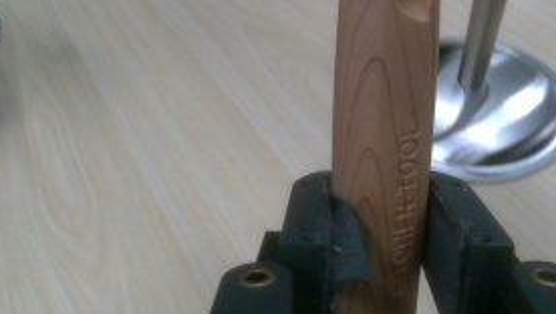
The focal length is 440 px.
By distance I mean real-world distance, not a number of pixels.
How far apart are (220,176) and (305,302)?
0.740ft

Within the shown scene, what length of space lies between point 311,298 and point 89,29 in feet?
1.388

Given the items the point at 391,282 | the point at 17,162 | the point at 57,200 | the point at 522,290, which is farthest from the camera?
the point at 17,162

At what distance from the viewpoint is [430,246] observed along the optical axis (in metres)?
0.086

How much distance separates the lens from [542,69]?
300 millimetres

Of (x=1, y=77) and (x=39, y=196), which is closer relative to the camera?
(x=39, y=196)

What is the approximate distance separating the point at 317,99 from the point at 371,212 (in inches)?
9.81

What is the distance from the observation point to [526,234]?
0.230m

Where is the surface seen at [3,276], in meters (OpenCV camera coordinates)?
(-0.159, 0.071, 0.275)

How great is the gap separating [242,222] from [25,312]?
0.127 m

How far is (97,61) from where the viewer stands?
0.398 m

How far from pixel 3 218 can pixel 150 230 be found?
0.102 meters

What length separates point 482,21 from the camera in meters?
0.245

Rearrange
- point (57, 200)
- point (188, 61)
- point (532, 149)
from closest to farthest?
point (532, 149) < point (57, 200) < point (188, 61)

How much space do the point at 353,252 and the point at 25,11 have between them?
1.628 ft

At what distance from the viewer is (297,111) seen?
1.054ft

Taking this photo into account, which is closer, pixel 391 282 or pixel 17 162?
pixel 391 282

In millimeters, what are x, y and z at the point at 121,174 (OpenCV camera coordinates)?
(-103, 12, 311)

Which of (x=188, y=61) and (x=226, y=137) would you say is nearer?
(x=226, y=137)

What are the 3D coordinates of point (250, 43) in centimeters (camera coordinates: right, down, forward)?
(-2.1, -9.6, 38.2)

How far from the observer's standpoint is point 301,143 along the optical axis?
301 millimetres

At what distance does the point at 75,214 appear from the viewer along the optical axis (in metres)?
0.296

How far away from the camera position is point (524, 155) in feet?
0.847
